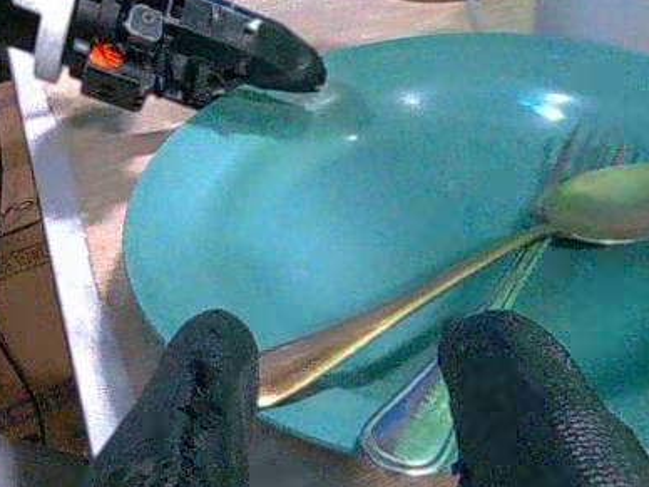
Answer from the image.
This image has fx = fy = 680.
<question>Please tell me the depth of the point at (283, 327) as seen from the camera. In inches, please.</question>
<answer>Its depth is about 8.3 inches.</answer>
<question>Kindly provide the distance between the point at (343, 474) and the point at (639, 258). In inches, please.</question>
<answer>4.8 inches</answer>
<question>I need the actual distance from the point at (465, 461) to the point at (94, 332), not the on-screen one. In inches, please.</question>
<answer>Around 6.9 inches, point to point.</answer>
